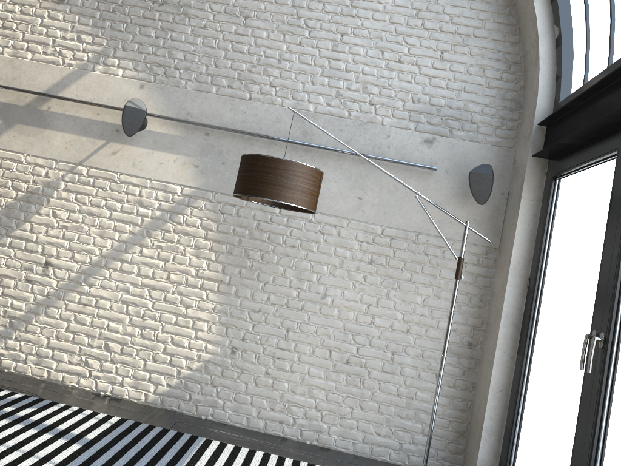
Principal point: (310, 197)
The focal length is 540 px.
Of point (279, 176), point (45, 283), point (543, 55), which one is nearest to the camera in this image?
point (279, 176)

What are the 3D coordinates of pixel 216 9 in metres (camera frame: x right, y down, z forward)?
(-0.79, -1.57, 4.48)

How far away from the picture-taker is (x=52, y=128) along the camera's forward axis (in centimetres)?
445

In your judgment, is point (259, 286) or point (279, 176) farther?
point (259, 286)

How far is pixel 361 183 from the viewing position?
13.9 feet

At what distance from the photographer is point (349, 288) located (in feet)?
13.6

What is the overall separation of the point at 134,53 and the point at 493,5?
117 inches

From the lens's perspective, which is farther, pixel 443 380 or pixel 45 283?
pixel 45 283

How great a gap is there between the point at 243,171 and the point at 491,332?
7.01 feet

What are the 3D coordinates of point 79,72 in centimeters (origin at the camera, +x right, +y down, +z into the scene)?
(-193, -105, 449)

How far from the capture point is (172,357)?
418 centimetres

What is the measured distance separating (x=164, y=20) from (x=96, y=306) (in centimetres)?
240

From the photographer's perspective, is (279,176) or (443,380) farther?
(443,380)

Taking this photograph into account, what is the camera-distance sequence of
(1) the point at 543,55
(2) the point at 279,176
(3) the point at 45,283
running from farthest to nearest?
1. (3) the point at 45,283
2. (1) the point at 543,55
3. (2) the point at 279,176

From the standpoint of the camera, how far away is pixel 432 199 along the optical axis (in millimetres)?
4187

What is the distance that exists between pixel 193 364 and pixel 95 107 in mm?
2242

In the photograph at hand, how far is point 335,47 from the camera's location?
14.4 ft

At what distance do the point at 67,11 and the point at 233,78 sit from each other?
5.12ft

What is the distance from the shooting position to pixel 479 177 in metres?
3.89

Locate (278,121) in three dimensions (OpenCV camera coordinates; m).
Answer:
(-0.26, -0.62, 4.34)

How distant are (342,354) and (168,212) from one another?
177cm

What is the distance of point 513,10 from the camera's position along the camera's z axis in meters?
4.32

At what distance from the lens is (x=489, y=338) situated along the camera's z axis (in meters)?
3.90
